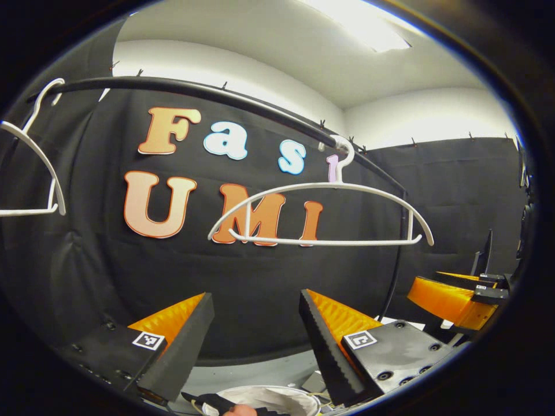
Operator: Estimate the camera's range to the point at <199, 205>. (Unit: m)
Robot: 0.737 m
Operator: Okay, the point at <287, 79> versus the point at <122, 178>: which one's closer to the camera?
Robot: The point at <122, 178>
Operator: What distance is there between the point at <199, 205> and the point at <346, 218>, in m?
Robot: 0.868 m
